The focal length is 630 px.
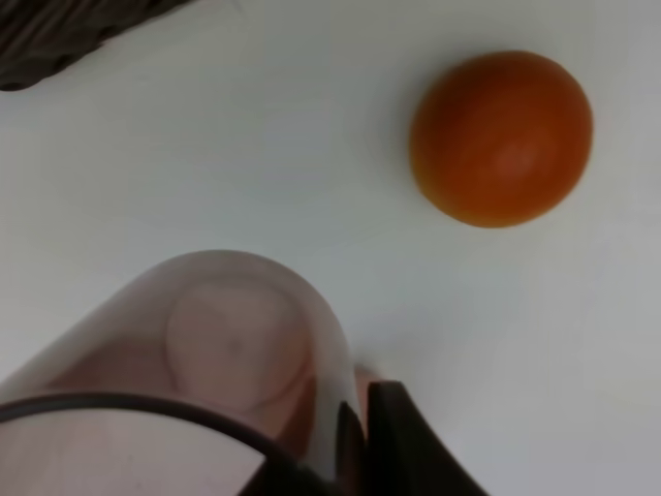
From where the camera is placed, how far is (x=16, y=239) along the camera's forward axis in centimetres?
30.9

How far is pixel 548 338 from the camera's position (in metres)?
0.29

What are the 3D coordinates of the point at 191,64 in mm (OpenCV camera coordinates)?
(-62, -82, 285)

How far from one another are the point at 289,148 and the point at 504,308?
0.12m

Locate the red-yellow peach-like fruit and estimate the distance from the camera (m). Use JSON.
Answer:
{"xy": [501, 136], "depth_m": 0.219}

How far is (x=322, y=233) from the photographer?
0.959 feet

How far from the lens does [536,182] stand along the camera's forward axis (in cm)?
22.1

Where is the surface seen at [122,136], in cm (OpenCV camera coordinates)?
(-9.6, -5.1, 29.4)

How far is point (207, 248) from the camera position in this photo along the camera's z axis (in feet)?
0.99

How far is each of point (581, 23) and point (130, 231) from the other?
0.724 feet

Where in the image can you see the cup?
(227, 351)

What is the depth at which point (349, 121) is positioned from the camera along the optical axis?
0.28m

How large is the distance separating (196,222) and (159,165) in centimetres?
3.1

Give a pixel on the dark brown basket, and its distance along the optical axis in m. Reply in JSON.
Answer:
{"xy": [62, 27], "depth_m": 0.200}

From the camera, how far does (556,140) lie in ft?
0.71

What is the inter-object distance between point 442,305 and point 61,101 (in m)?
0.20

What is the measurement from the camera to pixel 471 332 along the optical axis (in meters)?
0.29

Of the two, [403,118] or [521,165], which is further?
[403,118]

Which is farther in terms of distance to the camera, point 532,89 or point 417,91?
point 417,91

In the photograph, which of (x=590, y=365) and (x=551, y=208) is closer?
(x=551, y=208)
